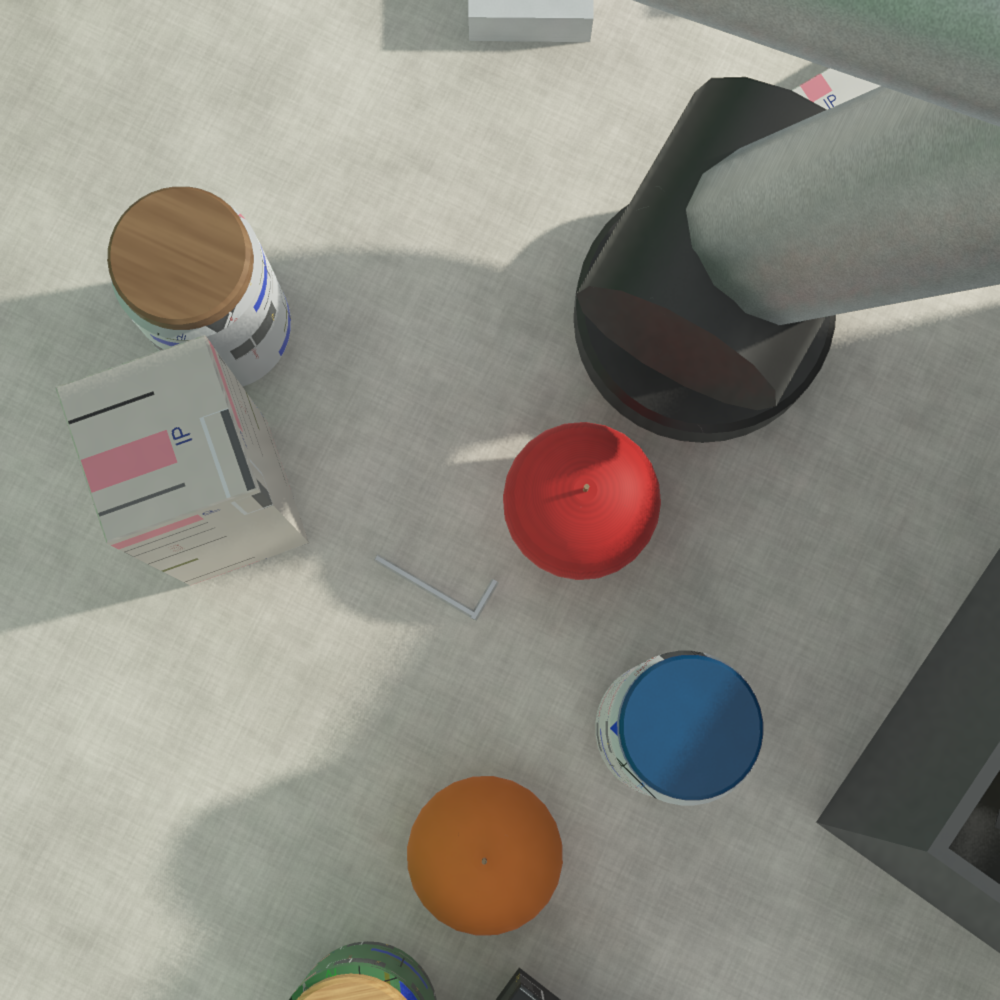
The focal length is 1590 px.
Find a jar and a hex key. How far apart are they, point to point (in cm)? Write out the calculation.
Jar: at (680, 728), depth ≈ 71.7 cm
Hex key: at (439, 593), depth ≈ 85.7 cm
Difference across the image ≈ 12.5 cm
Depth difference = 85.7 − 71.7 = 14.0 cm
Straight-line distance = √(difference across the image² + depth difference²) = √(12.5² + 14.0²) = 18.8 cm
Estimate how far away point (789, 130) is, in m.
0.648
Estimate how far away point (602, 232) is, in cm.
85.7
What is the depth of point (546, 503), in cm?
79.6
